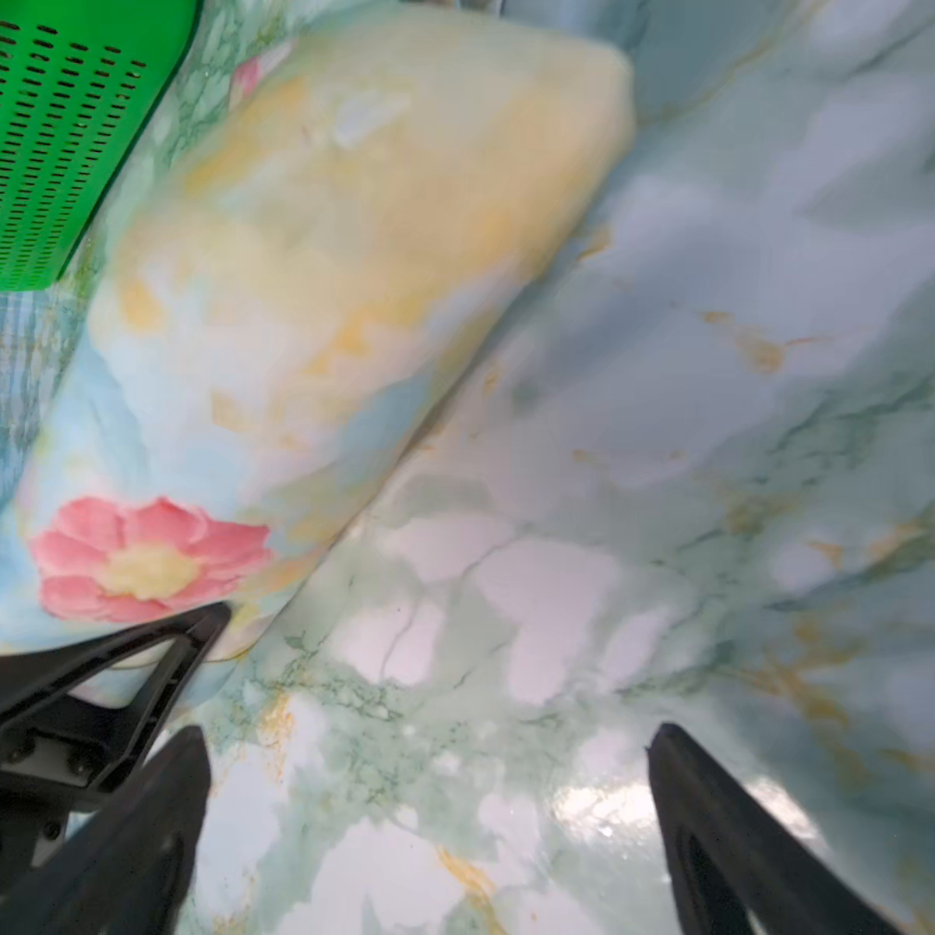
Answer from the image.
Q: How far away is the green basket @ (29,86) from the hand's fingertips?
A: 30.4cm
